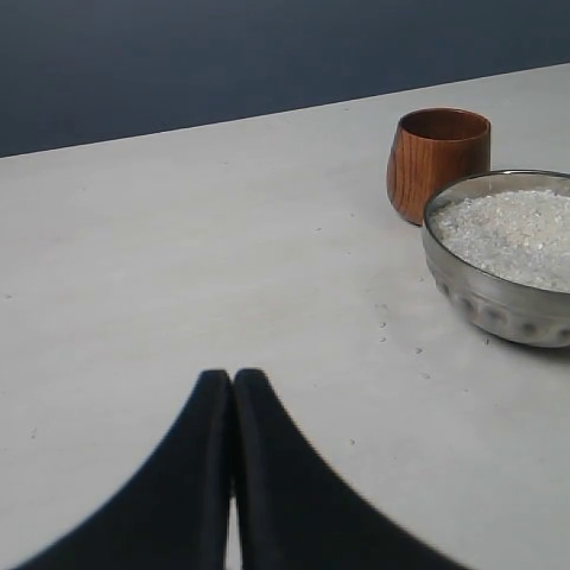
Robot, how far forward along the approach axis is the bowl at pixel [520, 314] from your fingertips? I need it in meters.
0.184 meters.
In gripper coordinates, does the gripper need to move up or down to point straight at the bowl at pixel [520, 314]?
It's down.
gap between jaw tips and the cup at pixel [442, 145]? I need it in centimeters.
About 36.2 centimeters.
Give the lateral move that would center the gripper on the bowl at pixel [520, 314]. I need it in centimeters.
I'd say 15.6 centimeters right.
